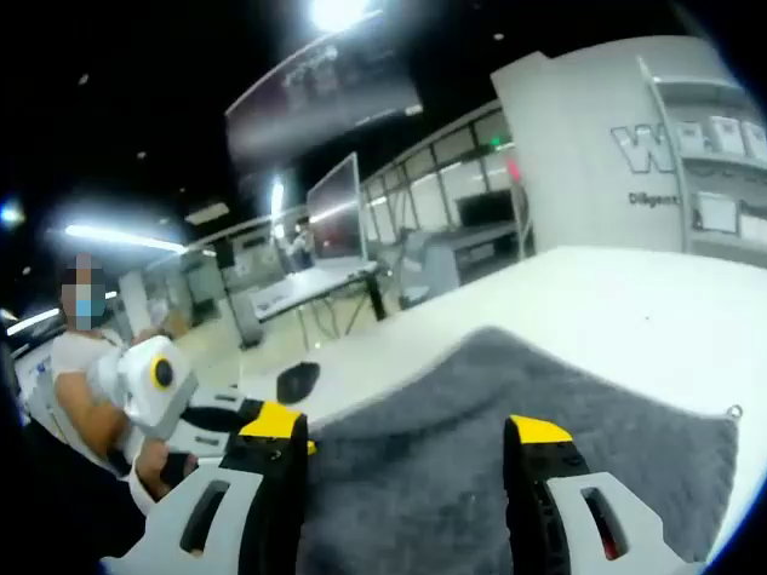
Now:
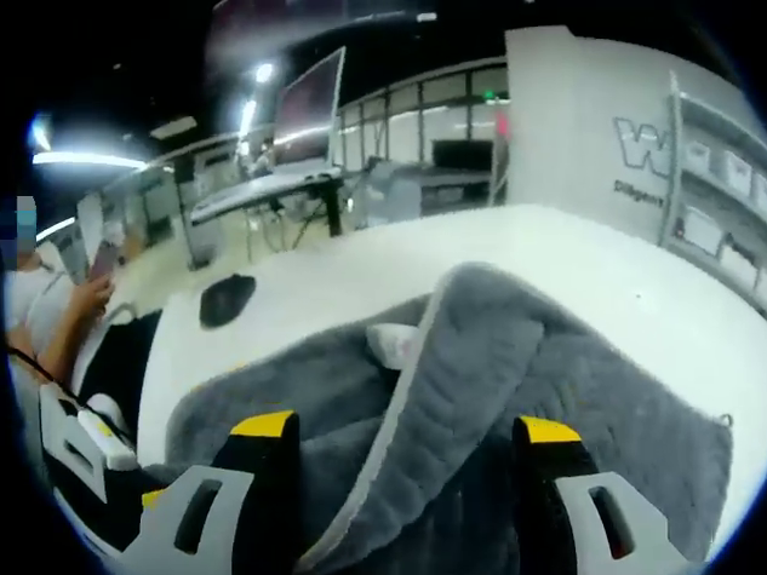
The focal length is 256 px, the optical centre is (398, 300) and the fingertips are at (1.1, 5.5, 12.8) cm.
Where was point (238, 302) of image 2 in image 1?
[307, 383]
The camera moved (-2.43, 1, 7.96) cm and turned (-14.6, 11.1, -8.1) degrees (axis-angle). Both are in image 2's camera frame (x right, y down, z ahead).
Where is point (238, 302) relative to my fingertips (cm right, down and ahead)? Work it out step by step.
Same point in image 1: (307, 383)
Lens distortion: too large to triangulate
Depth by eye ≈ 26.5 cm
Right of the camera ≈ -19.3 cm
Down from the camera ≈ 0.1 cm
Offset = (right, down, depth) - fingertips = (-19.3, 0.1, 26.5) - (1.1, 5.5, 12.8) = (-20.4, -5.4, 13.7) cm
Would closing now pinch that exact spot? no
